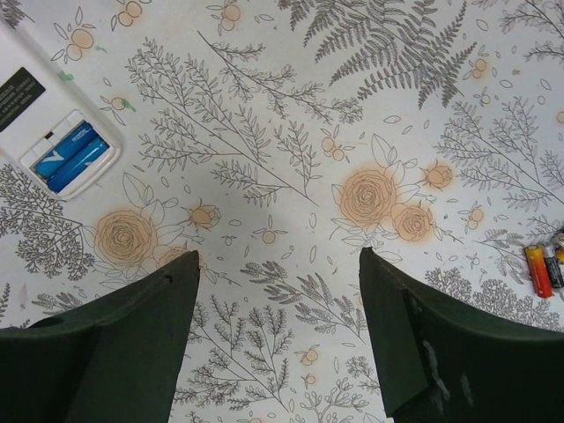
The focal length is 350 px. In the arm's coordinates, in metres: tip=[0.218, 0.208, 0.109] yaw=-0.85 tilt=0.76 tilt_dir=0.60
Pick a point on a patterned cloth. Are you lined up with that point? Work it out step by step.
Patterned cloth: at (298, 132)
Where the gripper would land if lowered vertically: (265, 226)
Gap right in the image ~ 0.023 m
Gap up in the image ~ 0.065 m
Image right, in the arm's axes = (cos(yaw), sin(yaw)) = (cos(-0.85), sin(-0.85)) = (0.660, -0.751)
Image up, in the arm's axes = (-sin(yaw), cos(yaw)) = (0.751, 0.660)
Move = gap right * image right + gap up * image up = 0.023 * (0.660, -0.751) + 0.065 * (0.751, 0.660) = (0.064, 0.026) m
Target = tip + move = (0.218, 0.208) + (0.064, 0.026) = (0.282, 0.234) m
Length of the move = sqrt(0.064**2 + 0.026**2) = 0.069 m
Lined up (within 0.02 m)? 0.069 >= 0.02, so no
